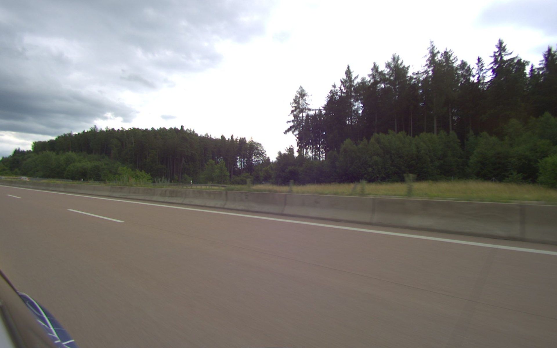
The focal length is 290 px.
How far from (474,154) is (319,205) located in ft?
188

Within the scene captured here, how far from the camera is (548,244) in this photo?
6.08 m

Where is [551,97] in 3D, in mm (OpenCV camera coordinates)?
(59011, -15645, 61491)

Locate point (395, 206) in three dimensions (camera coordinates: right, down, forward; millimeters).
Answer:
(3552, 964, 8471)

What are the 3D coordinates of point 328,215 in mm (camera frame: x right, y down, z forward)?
(1840, 1399, 9764)

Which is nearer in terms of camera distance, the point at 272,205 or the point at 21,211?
the point at 272,205

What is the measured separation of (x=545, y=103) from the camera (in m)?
63.2

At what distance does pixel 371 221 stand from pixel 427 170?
47.9 m

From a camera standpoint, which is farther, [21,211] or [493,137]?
[493,137]

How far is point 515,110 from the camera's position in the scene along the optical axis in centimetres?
6091

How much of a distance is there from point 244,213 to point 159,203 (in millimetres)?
7549

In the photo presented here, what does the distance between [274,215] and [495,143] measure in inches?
2217

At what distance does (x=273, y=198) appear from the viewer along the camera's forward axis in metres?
11.6

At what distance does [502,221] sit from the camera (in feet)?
22.4

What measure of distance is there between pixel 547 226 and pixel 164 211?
12665 mm

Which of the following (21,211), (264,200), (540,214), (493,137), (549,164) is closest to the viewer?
(540,214)

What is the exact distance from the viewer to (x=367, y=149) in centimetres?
6263

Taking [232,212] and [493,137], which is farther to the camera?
[493,137]

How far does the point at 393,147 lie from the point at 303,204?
51.2 meters

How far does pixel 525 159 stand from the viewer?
4221 centimetres

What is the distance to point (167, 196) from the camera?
55.4 ft

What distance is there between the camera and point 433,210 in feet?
25.6

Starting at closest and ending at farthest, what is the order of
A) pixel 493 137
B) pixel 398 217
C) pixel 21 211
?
pixel 398 217, pixel 21 211, pixel 493 137
